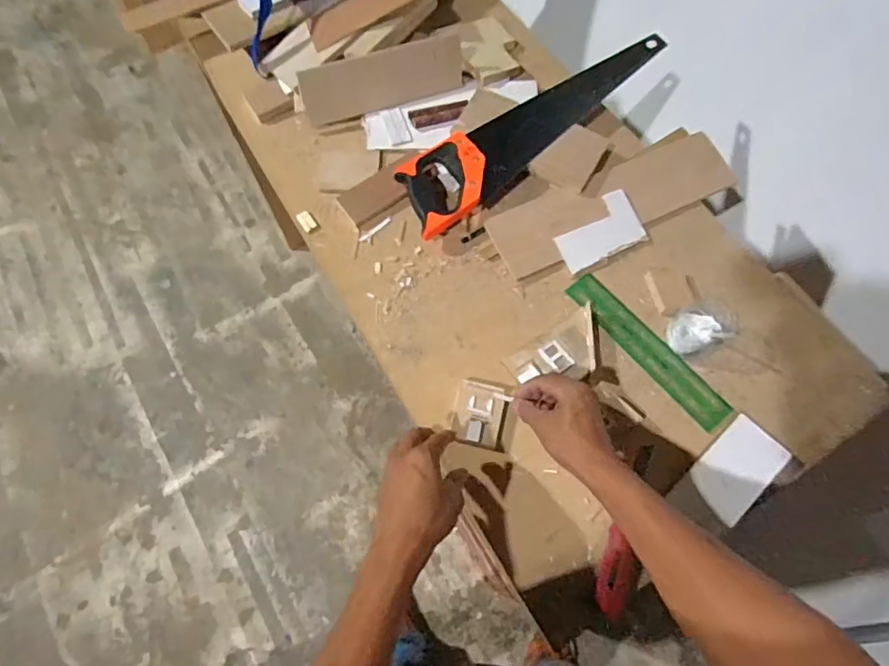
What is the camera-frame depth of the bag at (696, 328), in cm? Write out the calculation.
Opposite edges: (665, 342), (730, 312)
Physical size across the view ~ 9.8 cm
Size in the image = sqrt((730 - 665)**2 + (342 - 312)**2) = 72 px
Focal length ~ 530 px
Distance = focal length * physical size / size in the image = 530 * 9.8 / 72 = 72.1 cm
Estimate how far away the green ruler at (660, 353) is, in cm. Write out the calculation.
Opposite edges: (575, 281), (722, 425)
Physical size across the view ~ 27.7 cm
Size in the image = sqrt((722 - 575)**2 + (425 - 281)**2) = 206 px
Distance = focal length * physical size / size in the image = 530 * 27.7 / 206 = 71.3 cm
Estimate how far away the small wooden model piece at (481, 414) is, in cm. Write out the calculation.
Opposite edges: (487, 381), (474, 445)
Physical size across the view ~ 8.2 cm
Size in the image = sqrt((487 - 474)**2 + (445 - 381)**2) = 65 px
Distance = focal length * physical size / size in the image = 530 * 8.2 / 65 = 66.9 cm
